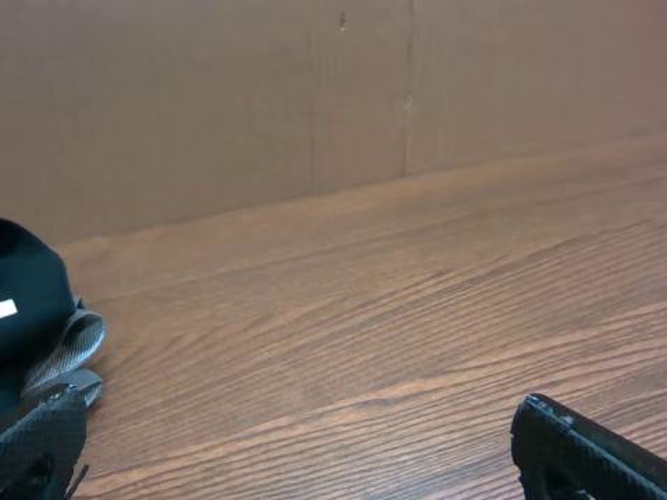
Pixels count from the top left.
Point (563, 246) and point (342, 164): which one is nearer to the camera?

point (563, 246)

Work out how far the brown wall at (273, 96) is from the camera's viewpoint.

57 cm

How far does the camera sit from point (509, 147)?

75 cm

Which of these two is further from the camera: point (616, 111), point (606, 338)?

point (616, 111)

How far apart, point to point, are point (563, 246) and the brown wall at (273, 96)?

38 cm

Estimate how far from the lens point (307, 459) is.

28 cm

